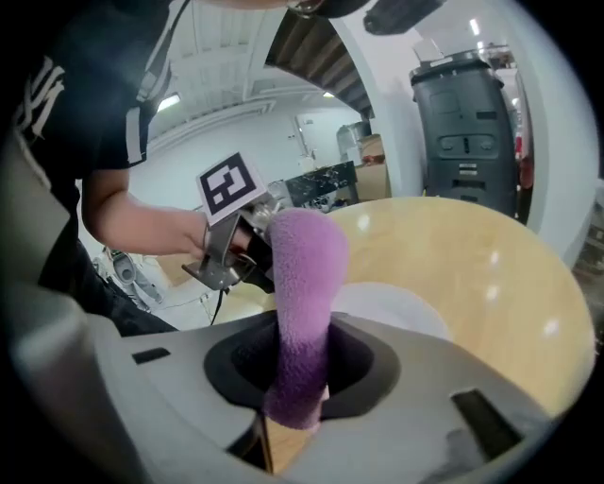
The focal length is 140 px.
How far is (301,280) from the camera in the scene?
8.7 cm

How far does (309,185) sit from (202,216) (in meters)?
0.686

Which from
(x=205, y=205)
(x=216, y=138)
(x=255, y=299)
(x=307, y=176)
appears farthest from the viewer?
(x=216, y=138)

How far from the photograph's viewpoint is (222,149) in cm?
225.6

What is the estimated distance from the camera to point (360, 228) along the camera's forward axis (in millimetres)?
302

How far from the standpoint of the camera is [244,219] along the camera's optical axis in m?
0.128

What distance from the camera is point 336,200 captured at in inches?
54.61

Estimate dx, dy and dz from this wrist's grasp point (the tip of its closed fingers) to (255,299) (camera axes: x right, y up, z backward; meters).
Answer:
(-0.071, -0.045, -0.114)

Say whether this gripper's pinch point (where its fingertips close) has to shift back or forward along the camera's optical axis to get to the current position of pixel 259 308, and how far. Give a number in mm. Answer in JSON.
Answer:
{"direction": "forward", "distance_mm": 93}

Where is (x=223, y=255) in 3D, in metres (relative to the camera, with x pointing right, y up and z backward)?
(-0.072, -0.014, -0.121)

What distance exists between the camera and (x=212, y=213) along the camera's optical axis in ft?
0.394

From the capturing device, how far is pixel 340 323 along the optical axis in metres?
0.082

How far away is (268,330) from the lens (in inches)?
3.04

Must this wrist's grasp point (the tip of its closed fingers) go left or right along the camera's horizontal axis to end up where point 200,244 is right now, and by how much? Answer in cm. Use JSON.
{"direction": "left", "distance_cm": 9.9}

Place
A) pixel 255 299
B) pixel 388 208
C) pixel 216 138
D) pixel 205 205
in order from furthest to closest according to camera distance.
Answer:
pixel 216 138, pixel 388 208, pixel 255 299, pixel 205 205

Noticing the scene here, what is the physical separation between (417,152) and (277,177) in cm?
245.9

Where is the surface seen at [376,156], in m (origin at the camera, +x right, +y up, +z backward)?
(0.711, 0.803, -1.174)

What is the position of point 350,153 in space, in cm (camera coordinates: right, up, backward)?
(54.1, 96.4, -141.3)

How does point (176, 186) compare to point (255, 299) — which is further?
point (176, 186)

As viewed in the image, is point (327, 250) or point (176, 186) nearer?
point (327, 250)

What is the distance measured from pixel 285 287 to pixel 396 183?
1.025 metres

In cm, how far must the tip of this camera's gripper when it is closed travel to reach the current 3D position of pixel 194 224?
12.6

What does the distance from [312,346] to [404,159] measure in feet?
3.536

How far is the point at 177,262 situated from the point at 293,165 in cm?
285.5

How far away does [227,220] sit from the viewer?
4.77 inches

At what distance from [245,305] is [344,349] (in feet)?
0.618

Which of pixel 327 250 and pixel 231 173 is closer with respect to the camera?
pixel 327 250
